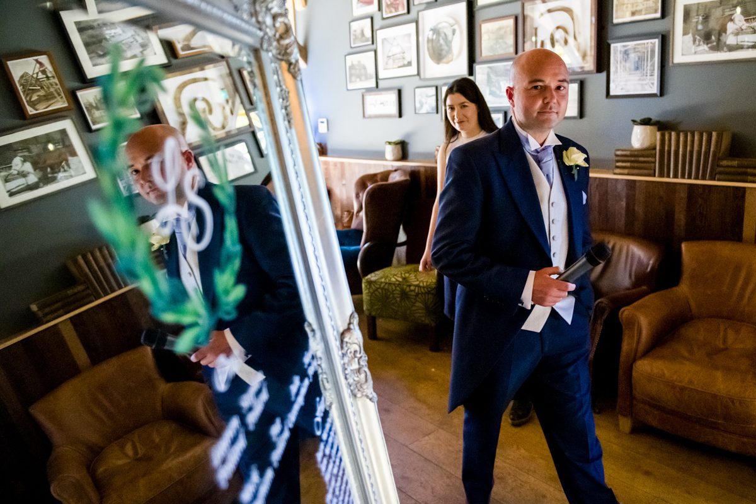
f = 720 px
Estimate the actual length of the green leaf garland decoration at (137, 238).
=> Maybe 420 mm.
